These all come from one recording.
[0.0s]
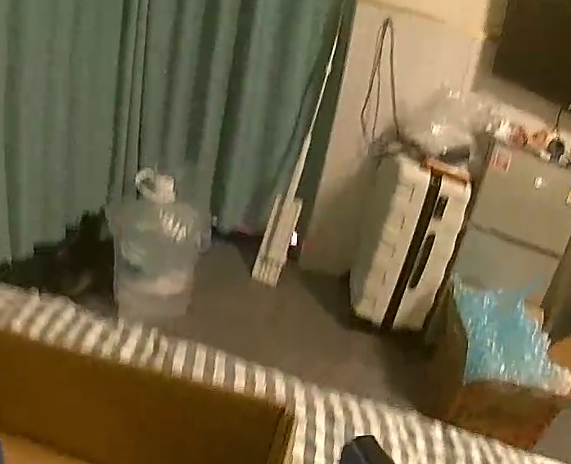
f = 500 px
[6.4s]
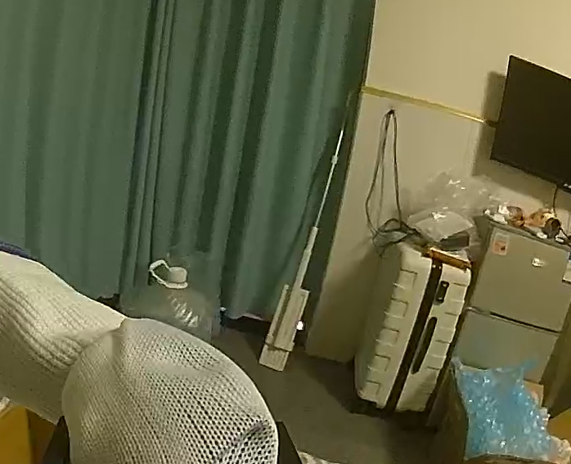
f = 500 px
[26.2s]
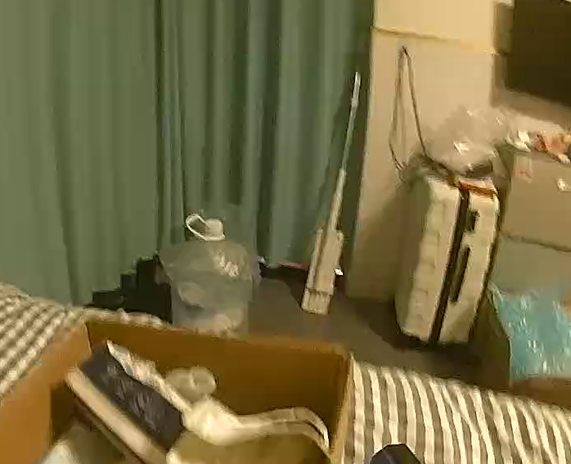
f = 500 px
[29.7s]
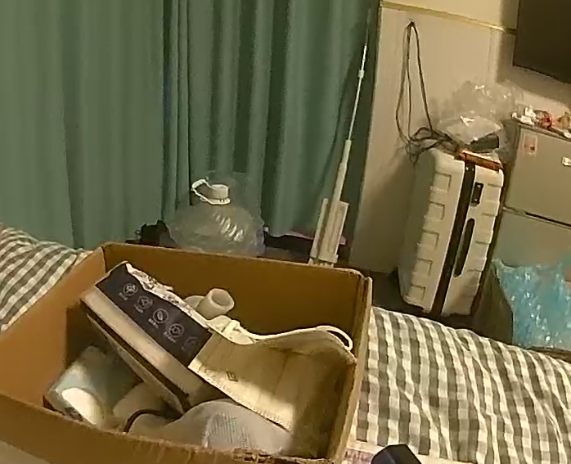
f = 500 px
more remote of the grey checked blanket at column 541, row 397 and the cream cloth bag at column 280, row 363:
grey checked blanket
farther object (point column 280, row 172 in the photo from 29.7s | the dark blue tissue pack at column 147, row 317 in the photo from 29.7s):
point column 280, row 172 in the photo from 29.7s
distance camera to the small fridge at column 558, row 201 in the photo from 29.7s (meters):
1.6
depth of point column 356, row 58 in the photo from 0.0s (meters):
1.9
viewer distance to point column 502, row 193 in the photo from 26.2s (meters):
1.7
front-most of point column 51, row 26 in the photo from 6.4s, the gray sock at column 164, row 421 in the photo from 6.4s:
gray sock at column 164, row 421 in the photo from 6.4s
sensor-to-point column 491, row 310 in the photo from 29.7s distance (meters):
1.6
